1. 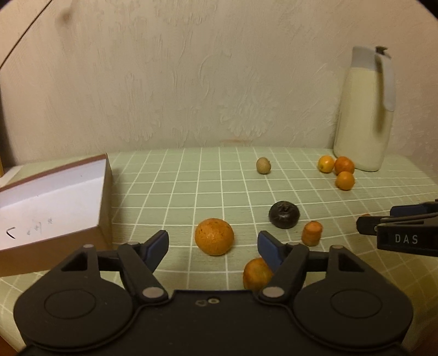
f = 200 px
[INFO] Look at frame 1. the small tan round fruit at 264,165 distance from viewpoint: 33.5 cm
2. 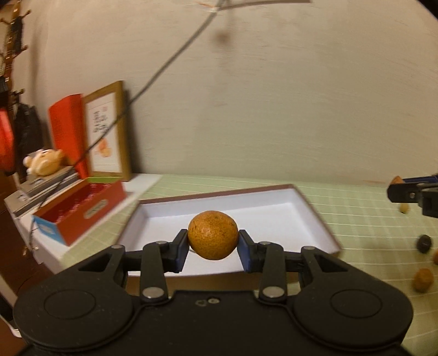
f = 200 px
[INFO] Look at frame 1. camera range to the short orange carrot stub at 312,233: 19.8 cm
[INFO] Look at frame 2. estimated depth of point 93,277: 6.1 cm
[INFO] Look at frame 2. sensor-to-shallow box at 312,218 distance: 31.2 cm
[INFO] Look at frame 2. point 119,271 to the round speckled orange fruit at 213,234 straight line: 6.5 cm
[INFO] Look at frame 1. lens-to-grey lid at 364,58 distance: 26.2 cm
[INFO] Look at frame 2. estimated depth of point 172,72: 52.2 cm
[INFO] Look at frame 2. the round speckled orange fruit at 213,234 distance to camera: 12.7 cm
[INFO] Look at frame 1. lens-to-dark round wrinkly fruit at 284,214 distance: 22.7 cm
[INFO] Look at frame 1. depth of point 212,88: 40.5 cm
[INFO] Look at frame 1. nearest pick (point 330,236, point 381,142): point 330,236
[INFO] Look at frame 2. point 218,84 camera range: 49.3 cm
